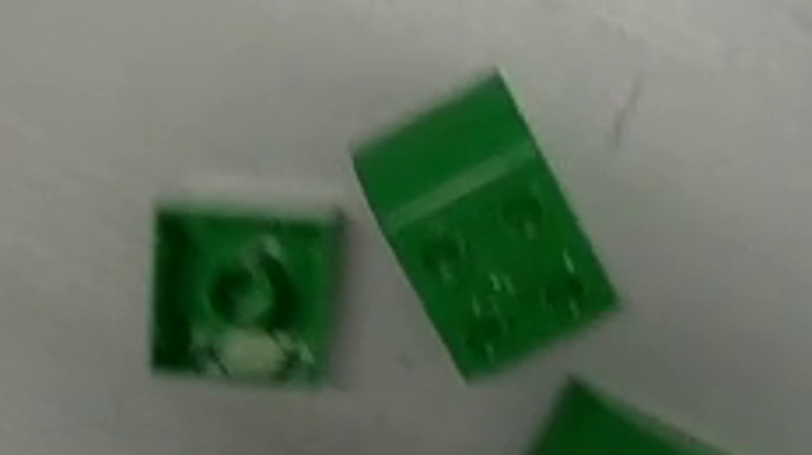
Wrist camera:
Which direction, left or right as seen in the image, should the green lego at (467, 201) be nudged to get it farther from the green brick at (243, 278)?
right
Cropping away the upper part of the picture bit by bit, which of the green lego at (467, 201) or the green brick at (243, 278) is the last to remain?
the green brick
If the photo is flipped horizontally, on which side of the green brick at (243, 278) would the green lego at (467, 201) appear: right or left?
left
If the robot must leave behind whichever item appears nearer the bottom of the photo, which of the green brick at (243, 278) or the green lego at (467, 201) does it take?
the green lego
